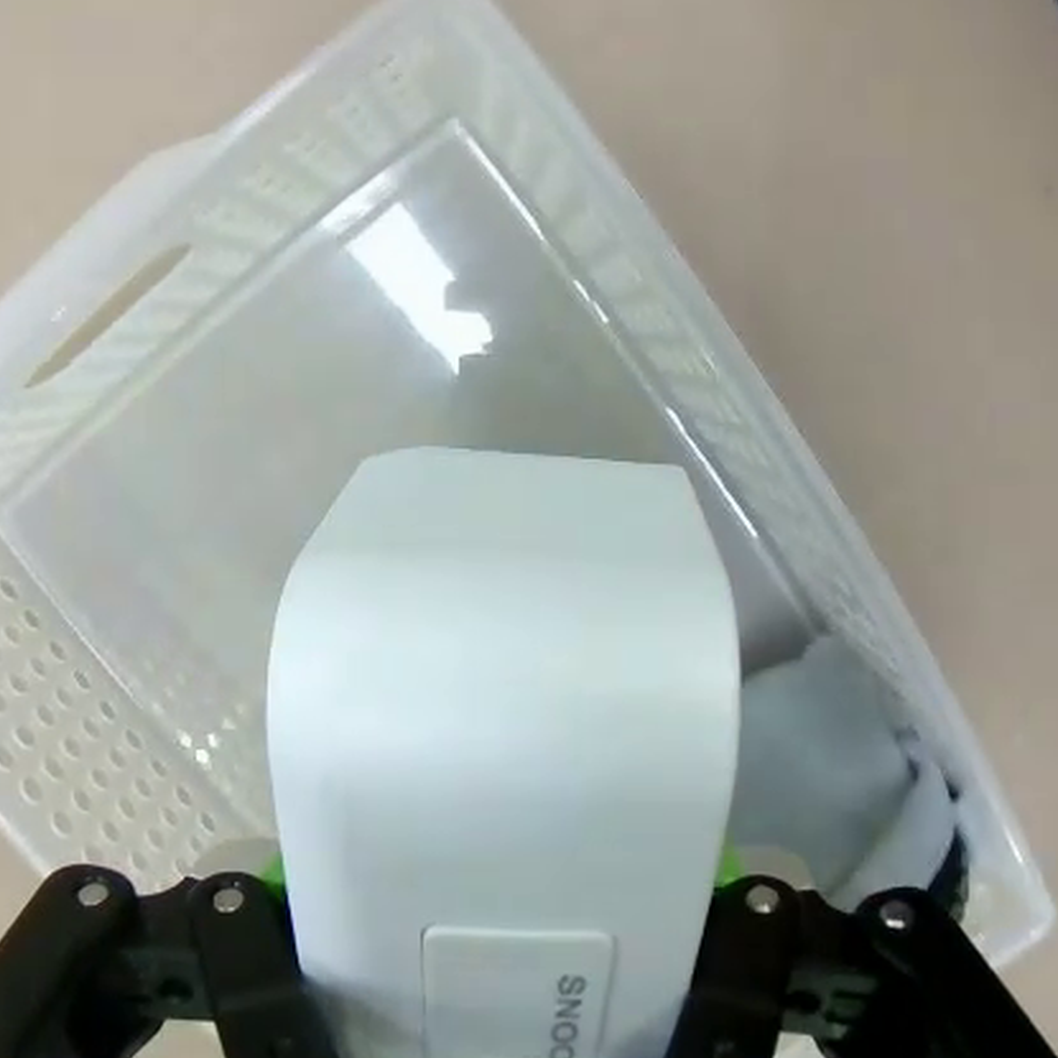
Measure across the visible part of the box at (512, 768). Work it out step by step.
True span ≈ 4.4 cm
Edges: (267, 752), (733, 783)
Apparent span = √((733 - 267)² + (783 - 752)²) = 467 px
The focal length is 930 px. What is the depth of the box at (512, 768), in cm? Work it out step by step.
Depth = focal length · true span / apparent span = 930 · 4.4 / 467 = 8.8 cm
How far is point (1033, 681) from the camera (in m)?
0.242
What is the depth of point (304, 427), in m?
0.258
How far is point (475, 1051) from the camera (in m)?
0.090
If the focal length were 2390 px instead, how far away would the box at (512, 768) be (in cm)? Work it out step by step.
Depth = focal length · true span / apparent span = 2390 · 4.4 / 467 = 22.5 cm
